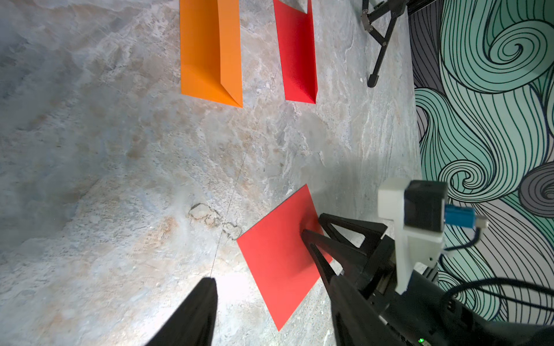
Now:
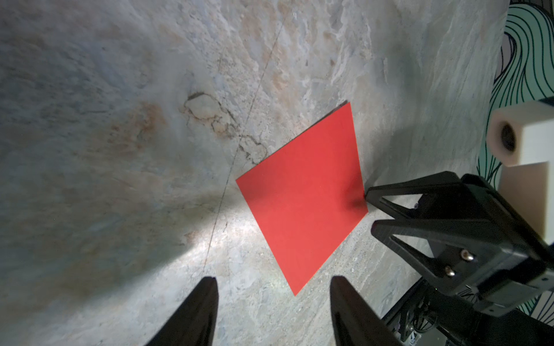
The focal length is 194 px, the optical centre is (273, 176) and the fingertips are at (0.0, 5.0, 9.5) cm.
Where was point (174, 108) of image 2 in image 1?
[183, 216]
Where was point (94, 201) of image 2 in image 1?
[134, 281]
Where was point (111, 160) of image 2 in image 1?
[146, 254]
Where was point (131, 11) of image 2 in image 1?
[162, 171]
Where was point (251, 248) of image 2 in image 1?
[234, 302]
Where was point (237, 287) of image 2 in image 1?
[225, 335]
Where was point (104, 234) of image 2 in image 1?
[138, 302]
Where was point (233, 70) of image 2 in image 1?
[217, 186]
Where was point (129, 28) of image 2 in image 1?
[160, 180]
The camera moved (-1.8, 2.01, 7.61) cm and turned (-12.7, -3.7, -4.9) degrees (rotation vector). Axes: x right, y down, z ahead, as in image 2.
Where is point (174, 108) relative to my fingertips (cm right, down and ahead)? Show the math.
In image 1: (183, 216)
Lens distortion: small, but non-square pixels can throw off triangulation
Estimated depth: about 9.8 cm
Right of the camera: about -5.0 cm
Down from the camera: about -3.2 cm
From the fingertips = (right, down, depth) - fingertips = (-5.0, -3.2, 9.8) - (0.0, 5.0, 9.5) = (-5.0, -8.2, 0.3) cm
Would the fingertips close on that exact spot? no
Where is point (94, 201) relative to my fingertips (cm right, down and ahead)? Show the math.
In image 1: (134, 281)
Lens distortion: small
With the camera's turn undone = (134, 281) rotated by (12.7, 3.7, 4.9) degrees = (156, 218)
Disparity in x = 156 - 94 = 62 px
Pixels from centre = 156 - 273 = -117 px
Depth = (focal length * move right - pixels from centre * move ahead) / disparity = (194 * (-1.8) - (-117) * 7.61) / 62 = (-349.2 - (-890.37)) / 62 = 541.17 / 62 = 8.7 cm
Right of the camera = (x - centre x) * depth / focal length = (94 - 273) * 8.7 / 194 = -8.0 cm
Down from the camera = (y - centre y) * depth / focal length = (201 - 176) * 8.7 / 194 = 1.1 cm
From the fingertips = (right, down, depth) - fingertips = (-8.0, 1.1, 8.7) - (0.0, 5.0, 9.5) = (-8.0, -3.9, -0.8) cm
Would the fingertips close on that exact spot? no
